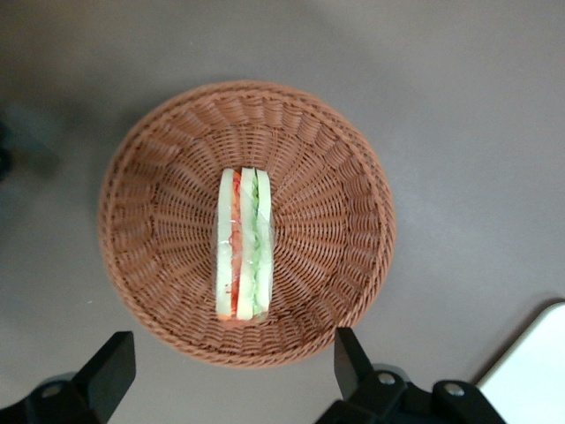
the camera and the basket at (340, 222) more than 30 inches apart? no
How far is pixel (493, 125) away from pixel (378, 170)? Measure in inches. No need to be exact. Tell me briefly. About 6 inches, straight-line.
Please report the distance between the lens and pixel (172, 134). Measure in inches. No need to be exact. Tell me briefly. Maybe 13 inches.
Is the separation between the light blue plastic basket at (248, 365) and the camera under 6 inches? I can't spot any light blue plastic basket.
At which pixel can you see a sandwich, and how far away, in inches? (243, 246), 12 inches
